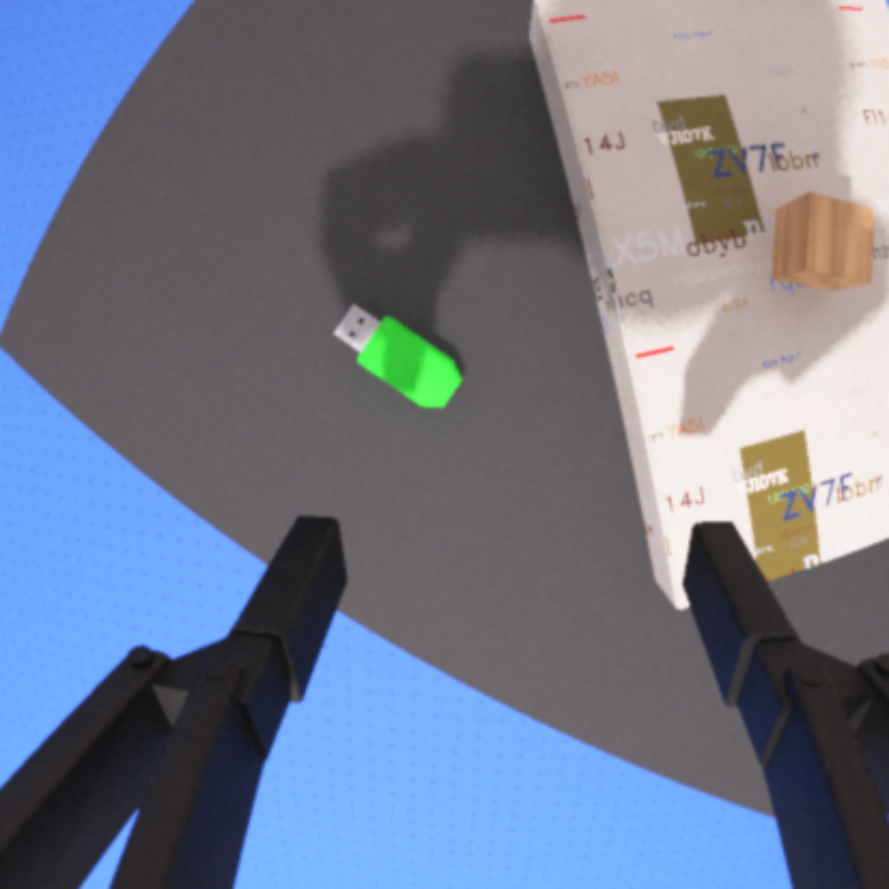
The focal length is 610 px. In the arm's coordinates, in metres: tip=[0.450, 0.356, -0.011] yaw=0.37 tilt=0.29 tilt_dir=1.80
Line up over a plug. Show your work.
Plug: at (401, 358)
Spot straight below the gripper: (507, 487)
Offset right in the picture: about -0.035 m
Offset up in the picture: about 0.043 m
Picture right, in the arm's axes = (cos(yaw), sin(yaw)) = (cos(0.37), sin(0.37)) = (0.932, 0.362)
Picture up, in the arm's axes = (-sin(yaw), cos(yaw)) = (-0.362, 0.932)
Move = offset right * picture right + offset up * picture up = -0.035 * (0.932, 0.362) + 0.043 * (-0.362, 0.932) = (-0.048, 0.027) m
New position = tip + move = (0.450, 0.356) + (-0.048, 0.027) = (0.402, 0.383) m
Length of the move = sqrt((-0.048)^2 + 0.027^2) = 0.055 m
Lined up before the move (within 0.02 m)? 0.055 >= 0.02, so no
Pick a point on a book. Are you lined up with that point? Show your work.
Book: at (696, 287)
Spot straight below the gripper: (507, 487)
Offset right in the picture: about 0.056 m
Offset up in the picture: about 0.066 m
Picture right, in the arm's axes = (cos(yaw), sin(yaw)) = (cos(0.37), sin(0.37)) = (0.932, 0.362)
Picture up, in the arm's axes = (-sin(yaw), cos(yaw)) = (-0.362, 0.932)
Move = offset right * picture right + offset up * picture up = 0.056 * (0.932, 0.362) + 0.066 * (-0.362, 0.932) = (0.028, 0.082) m
New position = tip + move = (0.450, 0.356) + (0.028, 0.082) = (0.478, 0.438) m
Length of the move = sqrt(0.028^2 + 0.082^2) = 0.087 m
Lined up (within 0.02 m)? 0.087 >= 0.02, so no
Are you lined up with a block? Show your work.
Block: at (823, 242)
Spot straight below the gripper: (507, 487)
Offset right in the picture: about 0.087 m
Offset up in the picture: about 0.079 m
Picture right, in the arm's axes = (cos(yaw), sin(yaw)) = (cos(0.37), sin(0.37)) = (0.932, 0.362)
Picture up, in the arm's axes = (-sin(yaw), cos(yaw)) = (-0.362, 0.932)
Move = offset right * picture right + offset up * picture up = 0.087 * (0.932, 0.362) + 0.079 * (-0.362, 0.932) = (0.052, 0.105) m
New position = tip + move = (0.450, 0.356) + (0.052, 0.105) = (0.502, 0.461) m
Length of the move = sqrt(0.052^2 + 0.105^2) = 0.117 m
Lined up (within 0.02 m)? 0.117 >= 0.02, so no
